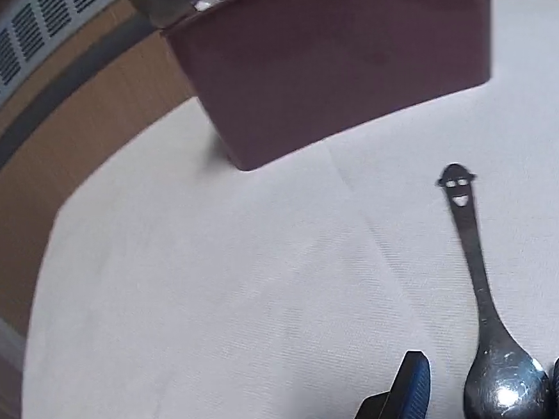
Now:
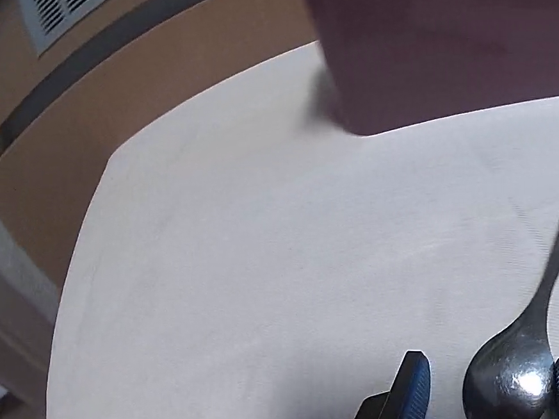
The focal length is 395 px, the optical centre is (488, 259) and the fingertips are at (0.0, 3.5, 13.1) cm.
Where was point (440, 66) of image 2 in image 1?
[307, 92]
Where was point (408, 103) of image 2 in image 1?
[288, 132]
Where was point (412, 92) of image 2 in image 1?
[290, 121]
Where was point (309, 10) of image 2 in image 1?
[181, 67]
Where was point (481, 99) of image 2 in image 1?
[355, 116]
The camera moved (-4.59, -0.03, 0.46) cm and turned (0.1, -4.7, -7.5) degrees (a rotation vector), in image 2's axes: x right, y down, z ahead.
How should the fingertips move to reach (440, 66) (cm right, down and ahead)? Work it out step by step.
Same point in image 1: (307, 92)
Lens distortion: too large to triangulate
Estimated depth ≈ 18.9 cm
Right of the camera ≈ -2.5 cm
Down from the camera ≈ -10.2 cm
Offset = (right, down, depth) - fingertips = (-2.5, -10.2, 18.9) - (0.0, 3.5, 13.1) = (-2.5, -13.7, 5.8) cm
Would closing now pinch that exact spot? no
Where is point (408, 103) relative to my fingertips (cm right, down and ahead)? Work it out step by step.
Same point in image 1: (288, 132)
Lens distortion: too large to triangulate
Estimated depth ≈ 20.2 cm
Right of the camera ≈ -4.4 cm
Down from the camera ≈ -8.6 cm
Offset = (right, down, depth) - fingertips = (-4.4, -8.6, 20.2) - (0.0, 3.5, 13.1) = (-4.4, -12.1, 7.1) cm
Would closing now pinch that exact spot? no
